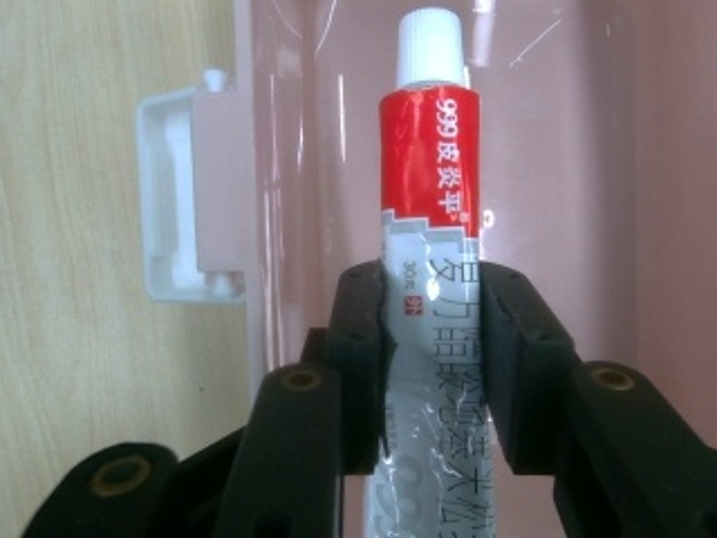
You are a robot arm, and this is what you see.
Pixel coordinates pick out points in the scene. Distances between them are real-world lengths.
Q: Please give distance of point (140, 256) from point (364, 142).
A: 11.0 centimeters
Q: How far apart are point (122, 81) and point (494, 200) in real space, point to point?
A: 16.9 centimeters
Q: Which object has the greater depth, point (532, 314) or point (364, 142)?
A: point (364, 142)
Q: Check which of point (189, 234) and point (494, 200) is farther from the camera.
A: point (494, 200)
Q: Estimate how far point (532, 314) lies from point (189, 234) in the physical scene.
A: 7.7 centimeters
